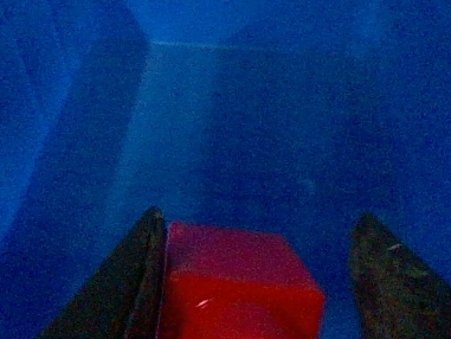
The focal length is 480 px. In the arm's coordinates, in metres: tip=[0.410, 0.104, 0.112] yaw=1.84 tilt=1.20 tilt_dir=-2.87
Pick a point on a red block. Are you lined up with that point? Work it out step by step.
Red block: at (243, 301)
Where the gripper would land, going straight down: (251, 225)
Gap right in the picture ≈ -0.002 m
Gap up in the picture ≈ -0.020 m
Picture right, in the arm's axes = (cos(yaw), sin(yaw)) = (cos(1.84), sin(1.84)) = (-0.266, 0.964)
Picture up, in the arm's axes = (-sin(yaw), cos(yaw)) = (-0.964, -0.266)
Move = gap right × picture right + gap up × picture up = -0.002 × (-0.266, 0.964) + (-0.020) × (-0.964, -0.266) = (0.020, 0.003) m
Goal = tip + move = (0.410, 0.104) + (0.020, 0.003) = (0.430, 0.107) m
Length of the move = √(0.020² + 0.003²) = 0.02022 m
Lined up (within 0.02 m)? 0.02022 ≥ 0.02, so no
